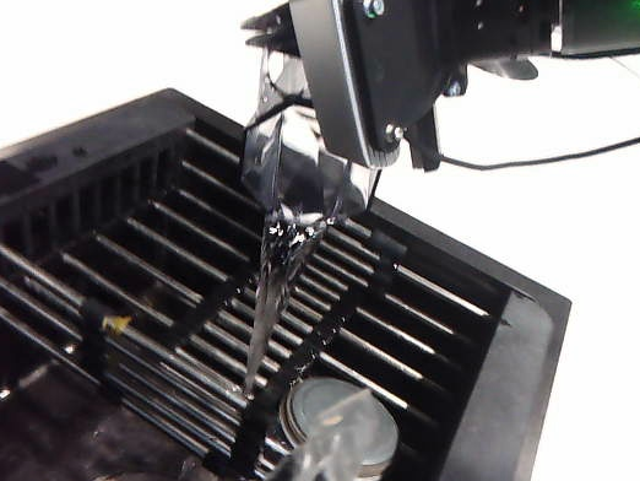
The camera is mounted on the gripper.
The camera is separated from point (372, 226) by forty-five centimetres.
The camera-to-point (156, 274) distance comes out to forty-four centimetres.
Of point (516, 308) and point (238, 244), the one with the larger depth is point (238, 244).
